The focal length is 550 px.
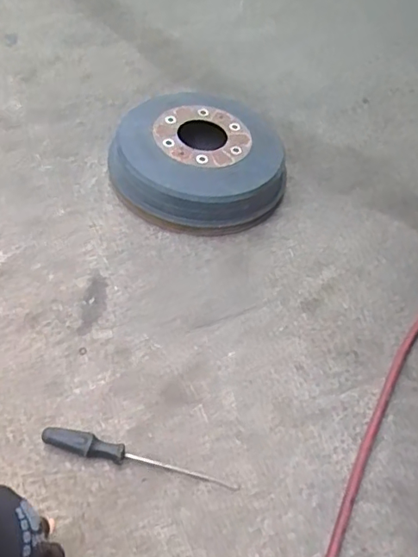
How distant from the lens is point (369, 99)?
1.256 m

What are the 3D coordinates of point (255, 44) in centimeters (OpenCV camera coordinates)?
(11.5, -57.6, 130.8)

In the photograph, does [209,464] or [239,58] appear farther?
[239,58]

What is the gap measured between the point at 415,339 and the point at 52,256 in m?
0.585

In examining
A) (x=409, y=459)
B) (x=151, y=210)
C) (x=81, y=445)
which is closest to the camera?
(x=81, y=445)

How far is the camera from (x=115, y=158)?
3.182ft

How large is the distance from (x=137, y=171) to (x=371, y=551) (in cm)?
62.3

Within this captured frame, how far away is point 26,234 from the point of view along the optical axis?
90.0 centimetres

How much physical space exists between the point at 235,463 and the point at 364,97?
912 mm

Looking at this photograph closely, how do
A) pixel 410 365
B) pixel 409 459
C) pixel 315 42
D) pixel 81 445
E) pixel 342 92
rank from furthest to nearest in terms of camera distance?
pixel 315 42 > pixel 342 92 > pixel 410 365 > pixel 409 459 > pixel 81 445

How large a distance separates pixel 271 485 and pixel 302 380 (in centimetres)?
15.5

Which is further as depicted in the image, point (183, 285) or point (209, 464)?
point (183, 285)

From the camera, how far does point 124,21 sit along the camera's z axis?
1.351 m

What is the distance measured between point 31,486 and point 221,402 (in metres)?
0.258

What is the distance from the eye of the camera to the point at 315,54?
4.418 ft

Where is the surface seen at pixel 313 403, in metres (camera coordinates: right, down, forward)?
(0.142, 0.170, 0.779)

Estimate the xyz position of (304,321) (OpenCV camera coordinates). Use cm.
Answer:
(14.7, 6.4, 86.3)

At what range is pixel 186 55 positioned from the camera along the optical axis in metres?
1.269

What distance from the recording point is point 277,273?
2.992 ft

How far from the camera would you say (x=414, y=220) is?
3.374 ft

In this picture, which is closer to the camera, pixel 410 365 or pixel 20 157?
pixel 410 365

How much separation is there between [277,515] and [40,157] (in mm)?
726

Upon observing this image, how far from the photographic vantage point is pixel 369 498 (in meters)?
0.709
